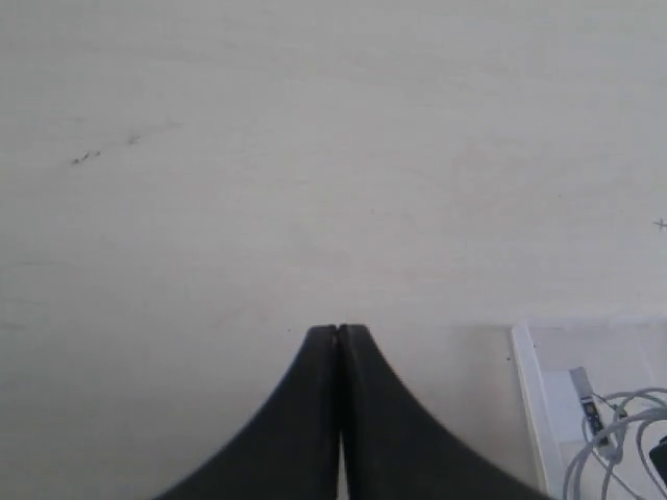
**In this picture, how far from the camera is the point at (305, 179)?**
278 mm

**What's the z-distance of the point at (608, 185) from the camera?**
311 mm

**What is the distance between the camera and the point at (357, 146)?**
293 mm

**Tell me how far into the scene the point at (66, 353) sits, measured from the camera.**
221 mm

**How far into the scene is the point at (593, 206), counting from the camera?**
302 mm

